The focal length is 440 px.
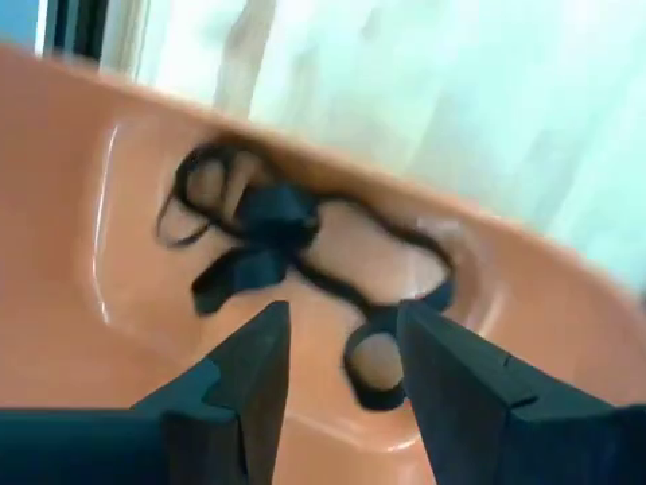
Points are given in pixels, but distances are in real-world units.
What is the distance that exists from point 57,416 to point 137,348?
26.2 cm

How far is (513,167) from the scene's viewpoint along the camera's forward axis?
0.202 meters

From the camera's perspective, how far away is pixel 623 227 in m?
0.197

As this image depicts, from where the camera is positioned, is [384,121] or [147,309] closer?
[384,121]

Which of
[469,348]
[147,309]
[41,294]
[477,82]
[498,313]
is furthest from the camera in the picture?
[147,309]

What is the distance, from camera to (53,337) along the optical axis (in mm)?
246

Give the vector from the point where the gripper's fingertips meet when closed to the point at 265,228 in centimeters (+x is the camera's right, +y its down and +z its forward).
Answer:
(-3.6, -2.7, 11.5)

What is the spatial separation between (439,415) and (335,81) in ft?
0.563

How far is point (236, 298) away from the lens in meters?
0.256

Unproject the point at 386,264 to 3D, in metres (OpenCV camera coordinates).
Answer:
(0.033, 0.012, 0.229)

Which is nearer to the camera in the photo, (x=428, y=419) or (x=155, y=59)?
(x=428, y=419)

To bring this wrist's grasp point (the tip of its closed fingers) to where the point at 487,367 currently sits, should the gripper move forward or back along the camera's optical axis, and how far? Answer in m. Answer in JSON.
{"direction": "back", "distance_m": 0.039}

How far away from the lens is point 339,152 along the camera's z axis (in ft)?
0.720

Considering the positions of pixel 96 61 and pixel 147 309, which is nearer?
pixel 96 61

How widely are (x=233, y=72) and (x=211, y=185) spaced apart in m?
0.060

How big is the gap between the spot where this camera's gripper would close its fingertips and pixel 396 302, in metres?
0.128

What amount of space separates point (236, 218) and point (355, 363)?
10.5 cm

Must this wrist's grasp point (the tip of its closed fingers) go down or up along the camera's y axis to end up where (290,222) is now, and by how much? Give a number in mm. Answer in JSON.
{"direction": "up", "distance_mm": 30}

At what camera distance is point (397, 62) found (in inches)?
7.99

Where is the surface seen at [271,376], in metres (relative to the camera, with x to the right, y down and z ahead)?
(-0.009, 0.024, 0.077)

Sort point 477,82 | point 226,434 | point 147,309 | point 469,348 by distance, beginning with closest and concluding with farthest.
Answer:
point 226,434 → point 469,348 → point 477,82 → point 147,309

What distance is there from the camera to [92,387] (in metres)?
0.241

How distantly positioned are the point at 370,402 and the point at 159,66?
0.220 meters

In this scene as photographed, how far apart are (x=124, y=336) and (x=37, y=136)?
131 mm

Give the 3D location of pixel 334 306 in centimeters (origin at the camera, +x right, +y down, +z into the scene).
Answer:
(0.6, 3.6, 24.3)

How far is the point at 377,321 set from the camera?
23.6cm

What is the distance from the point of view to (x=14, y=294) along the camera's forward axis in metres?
0.230
